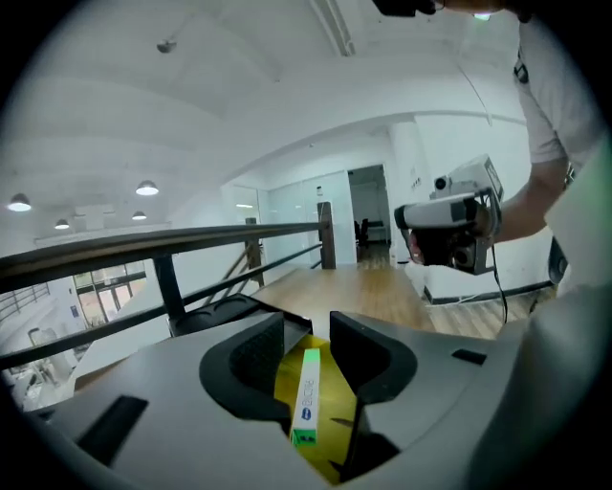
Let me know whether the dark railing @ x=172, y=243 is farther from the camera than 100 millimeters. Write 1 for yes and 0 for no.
1

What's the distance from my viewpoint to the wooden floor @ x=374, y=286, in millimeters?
460

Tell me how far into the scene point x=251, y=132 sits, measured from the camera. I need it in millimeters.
1404

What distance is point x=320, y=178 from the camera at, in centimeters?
254.4

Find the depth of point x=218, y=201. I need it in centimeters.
202.2

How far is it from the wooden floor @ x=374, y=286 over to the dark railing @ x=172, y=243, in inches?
24.6

